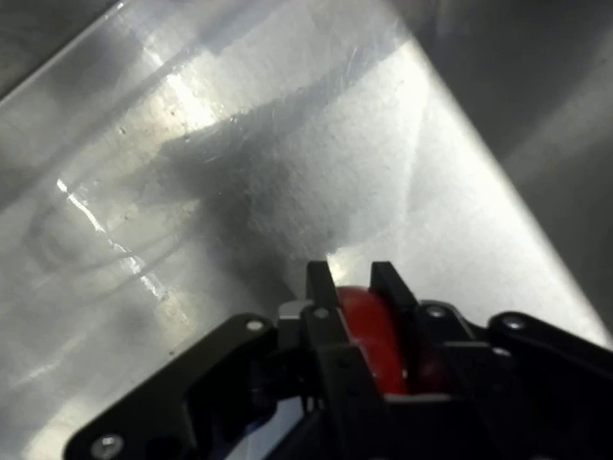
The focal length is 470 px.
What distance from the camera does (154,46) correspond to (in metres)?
0.192

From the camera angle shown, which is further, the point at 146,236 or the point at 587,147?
the point at 587,147

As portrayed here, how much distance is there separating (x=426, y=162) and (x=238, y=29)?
0.101 metres

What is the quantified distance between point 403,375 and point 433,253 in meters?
0.103

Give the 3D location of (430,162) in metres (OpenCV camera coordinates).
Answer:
(0.056, -0.031, 0.218)

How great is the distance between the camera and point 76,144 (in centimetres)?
19.4

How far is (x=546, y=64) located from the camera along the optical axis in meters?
0.218

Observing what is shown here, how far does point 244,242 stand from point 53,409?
0.398 feet

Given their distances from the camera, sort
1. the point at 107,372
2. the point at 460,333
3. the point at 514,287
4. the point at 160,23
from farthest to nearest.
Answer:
the point at 514,287 > the point at 107,372 > the point at 160,23 > the point at 460,333

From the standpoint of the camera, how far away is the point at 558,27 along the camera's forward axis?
216 mm

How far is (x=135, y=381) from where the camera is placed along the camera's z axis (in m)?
0.216

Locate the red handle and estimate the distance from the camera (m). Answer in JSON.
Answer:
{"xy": [373, 337], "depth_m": 0.138}

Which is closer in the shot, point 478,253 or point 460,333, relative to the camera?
point 460,333

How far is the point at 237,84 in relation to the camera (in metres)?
0.200

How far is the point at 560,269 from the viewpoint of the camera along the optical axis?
0.775ft

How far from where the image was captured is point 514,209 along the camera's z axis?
0.228m

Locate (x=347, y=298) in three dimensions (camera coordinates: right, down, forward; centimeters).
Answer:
(1.3, 2.2, 15.3)

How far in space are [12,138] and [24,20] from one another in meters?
0.060
